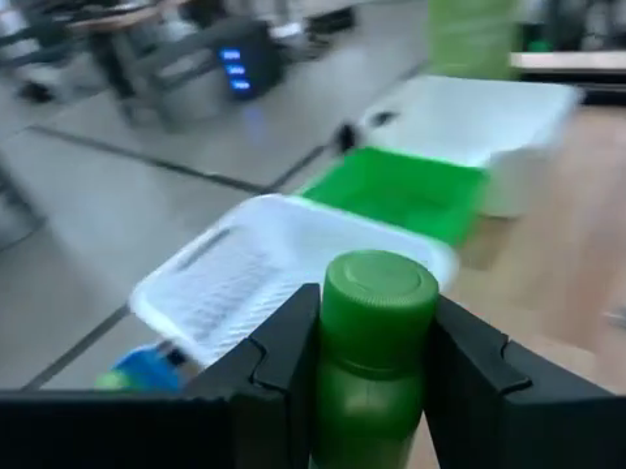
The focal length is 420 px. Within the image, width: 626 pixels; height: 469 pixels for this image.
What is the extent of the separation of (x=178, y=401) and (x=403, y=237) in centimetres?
26.8

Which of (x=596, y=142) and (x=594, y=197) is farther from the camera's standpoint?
(x=596, y=142)

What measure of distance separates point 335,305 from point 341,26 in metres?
4.621

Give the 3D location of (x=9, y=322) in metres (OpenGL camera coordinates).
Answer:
(-1.414, -0.411, -1.995)

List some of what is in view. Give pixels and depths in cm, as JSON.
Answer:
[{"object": "small green bottle", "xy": [371, 345], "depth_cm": 7.8}]

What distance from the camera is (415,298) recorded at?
0.078 m

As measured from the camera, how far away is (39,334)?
6.125ft

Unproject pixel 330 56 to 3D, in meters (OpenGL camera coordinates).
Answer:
(0.165, 1.648, -3.912)

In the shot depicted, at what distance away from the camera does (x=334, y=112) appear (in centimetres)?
292.5

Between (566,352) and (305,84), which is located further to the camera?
(305,84)

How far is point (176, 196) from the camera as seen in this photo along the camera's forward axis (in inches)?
101.20

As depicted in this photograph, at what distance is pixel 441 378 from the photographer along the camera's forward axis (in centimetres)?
7.9

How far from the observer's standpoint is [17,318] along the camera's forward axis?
6.577 feet

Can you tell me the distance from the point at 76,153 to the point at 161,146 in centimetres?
88.3

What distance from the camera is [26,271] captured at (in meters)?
2.317

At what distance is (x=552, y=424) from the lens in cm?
4.7

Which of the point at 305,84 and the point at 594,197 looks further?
the point at 305,84
